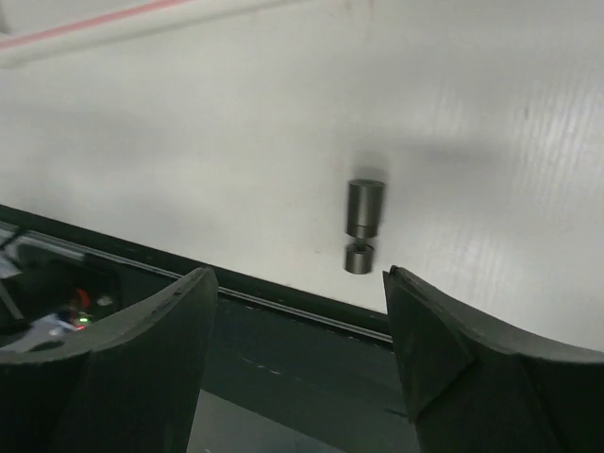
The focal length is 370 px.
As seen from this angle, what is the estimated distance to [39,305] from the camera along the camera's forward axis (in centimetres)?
43.1

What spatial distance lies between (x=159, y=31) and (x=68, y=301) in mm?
351

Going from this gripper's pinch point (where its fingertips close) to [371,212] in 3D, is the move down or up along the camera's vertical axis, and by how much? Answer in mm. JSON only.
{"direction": "up", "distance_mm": 31}

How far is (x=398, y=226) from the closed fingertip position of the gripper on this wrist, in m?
0.16

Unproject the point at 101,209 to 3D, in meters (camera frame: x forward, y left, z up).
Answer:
(0.423, 0.233, 0.024)

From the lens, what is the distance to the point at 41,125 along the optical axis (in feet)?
1.39

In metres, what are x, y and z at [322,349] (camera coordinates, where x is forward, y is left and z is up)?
(0.341, -0.018, -0.110)

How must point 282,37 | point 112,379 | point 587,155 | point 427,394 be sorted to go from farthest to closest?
point 282,37, point 587,155, point 427,394, point 112,379

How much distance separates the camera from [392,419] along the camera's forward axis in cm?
32.8

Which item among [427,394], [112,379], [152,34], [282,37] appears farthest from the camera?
[152,34]

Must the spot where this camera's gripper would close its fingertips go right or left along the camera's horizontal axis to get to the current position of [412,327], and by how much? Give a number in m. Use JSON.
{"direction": "right", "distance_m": 0.035}

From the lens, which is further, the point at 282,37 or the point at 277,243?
the point at 277,243

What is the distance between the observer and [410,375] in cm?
11.6

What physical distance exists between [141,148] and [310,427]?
332 millimetres

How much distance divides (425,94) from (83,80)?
0.34 metres

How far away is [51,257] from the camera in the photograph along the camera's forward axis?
18.85 inches

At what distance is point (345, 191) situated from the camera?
294 mm

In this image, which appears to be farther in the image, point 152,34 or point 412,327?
point 152,34

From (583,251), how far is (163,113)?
0.36 m

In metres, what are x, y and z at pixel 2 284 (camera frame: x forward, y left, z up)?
(0.411, 0.339, -0.060)

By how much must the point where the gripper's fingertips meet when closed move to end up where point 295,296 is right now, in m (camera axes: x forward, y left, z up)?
(0.194, 0.005, -0.043)

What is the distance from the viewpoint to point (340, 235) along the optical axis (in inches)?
12.09

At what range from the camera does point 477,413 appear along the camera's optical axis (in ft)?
0.23

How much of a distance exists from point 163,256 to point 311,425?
0.776 ft

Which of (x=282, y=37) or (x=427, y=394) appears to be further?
(x=282, y=37)

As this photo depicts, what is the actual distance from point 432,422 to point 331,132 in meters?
0.23

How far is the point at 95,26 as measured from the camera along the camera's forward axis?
326mm
